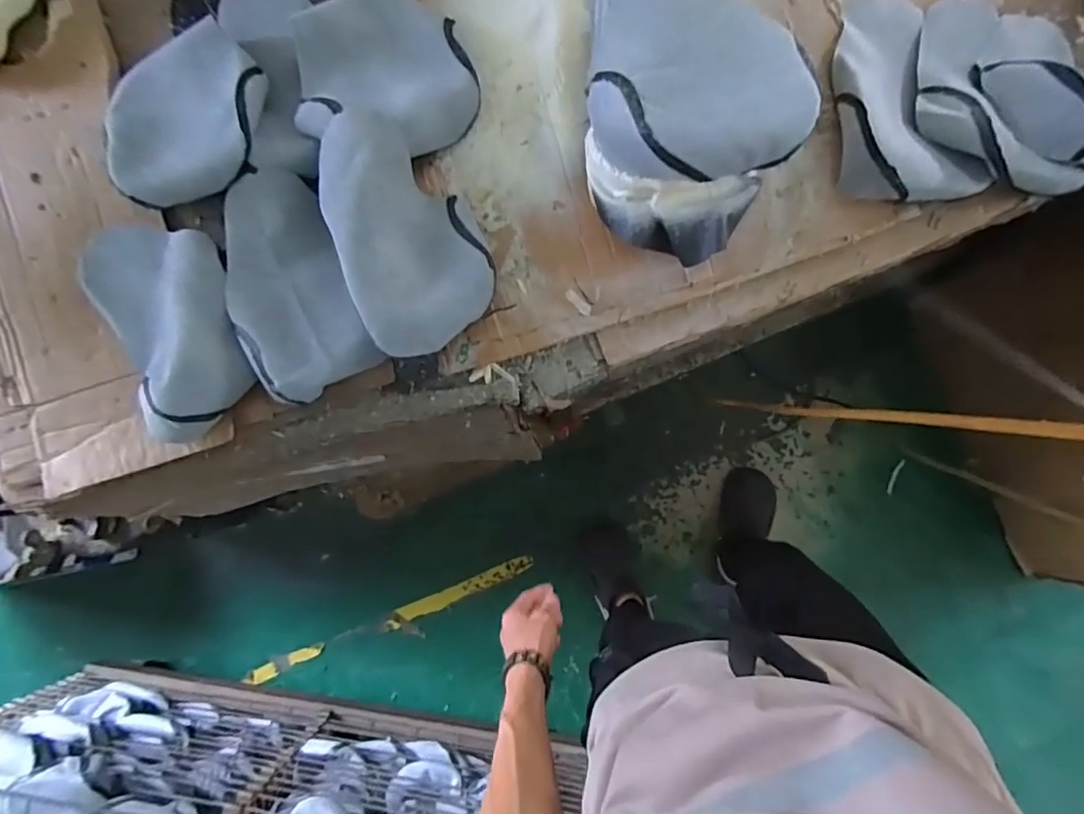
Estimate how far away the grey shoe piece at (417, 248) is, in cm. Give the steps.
Opposite edges: (345, 108), (449, 342)
True size ~ 30.0 cm
Size in the image = sqrt((449 - 345)**2 + (342 - 108)**2) = 256 px
Focal length ~ 560 px
Depth = focal length * true size / size in the image = 560 * 30.0 / 256 = 65.6 cm
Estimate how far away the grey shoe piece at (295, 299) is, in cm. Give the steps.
Opposite edges: (241, 178), (331, 384)
True size ~ 26.7 cm
Size in the image = sqrt((331 - 241)**2 + (384 - 178)**2) = 225 px
Depth = focal length * true size / size in the image = 560 * 26.7 / 225 = 66.5 cm
